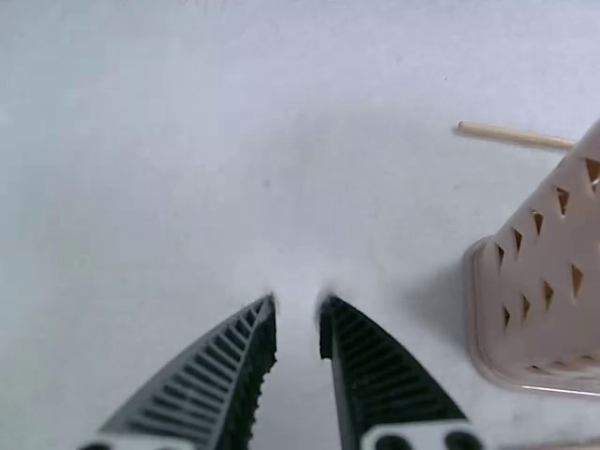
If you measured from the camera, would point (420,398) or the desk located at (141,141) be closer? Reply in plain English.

Between point (420,398) and the desk located at (141,141), the one closer to the camera is point (420,398).

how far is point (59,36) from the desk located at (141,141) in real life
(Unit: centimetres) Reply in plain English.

Going straight from the desk located at (141,141) to point (59,36) covers 8.9 centimetres.

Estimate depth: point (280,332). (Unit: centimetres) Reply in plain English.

Point (280,332) lies at roughly 19.9 centimetres from the camera.

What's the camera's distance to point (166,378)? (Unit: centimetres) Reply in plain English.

Point (166,378) lies at roughly 10.1 centimetres from the camera.

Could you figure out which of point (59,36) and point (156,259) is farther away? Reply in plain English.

Between point (59,36) and point (156,259), the more distant from the lens is point (59,36).

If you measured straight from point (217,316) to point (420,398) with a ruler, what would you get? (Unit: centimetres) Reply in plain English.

Between point (217,316) and point (420,398), the distance is 12.5 centimetres.

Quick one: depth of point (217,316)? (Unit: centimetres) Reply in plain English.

The photo places point (217,316) at a depth of 20.0 centimetres.

